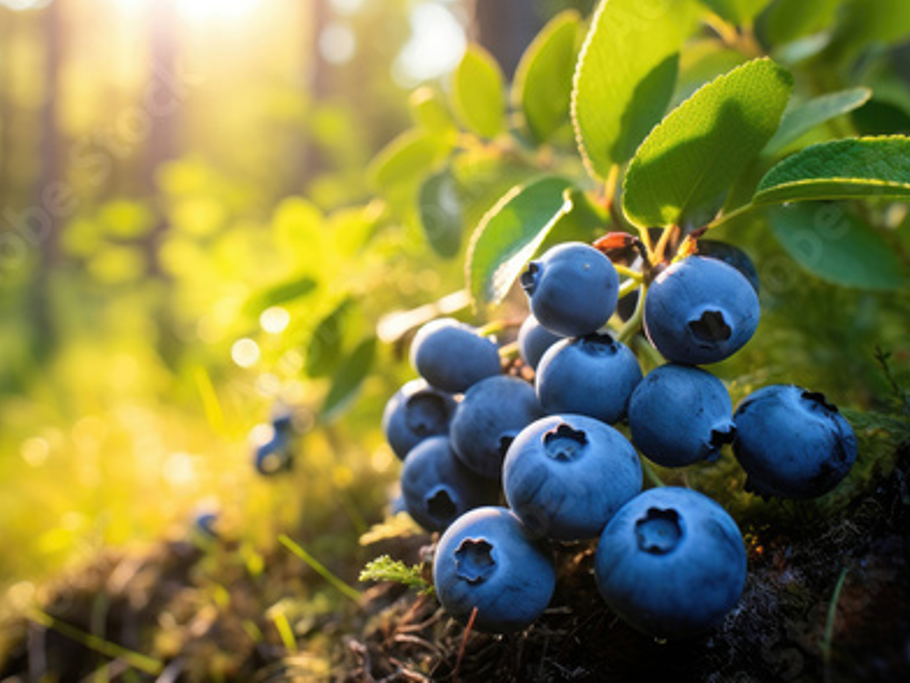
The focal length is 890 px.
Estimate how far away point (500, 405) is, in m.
0.095
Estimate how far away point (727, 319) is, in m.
0.084
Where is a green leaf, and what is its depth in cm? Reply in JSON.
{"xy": [630, 66], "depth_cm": 10.3}
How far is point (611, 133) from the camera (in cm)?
10.6
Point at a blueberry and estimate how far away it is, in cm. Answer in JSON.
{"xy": [672, 563], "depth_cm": 7.7}
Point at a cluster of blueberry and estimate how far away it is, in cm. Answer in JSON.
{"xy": [593, 456], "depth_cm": 8.2}
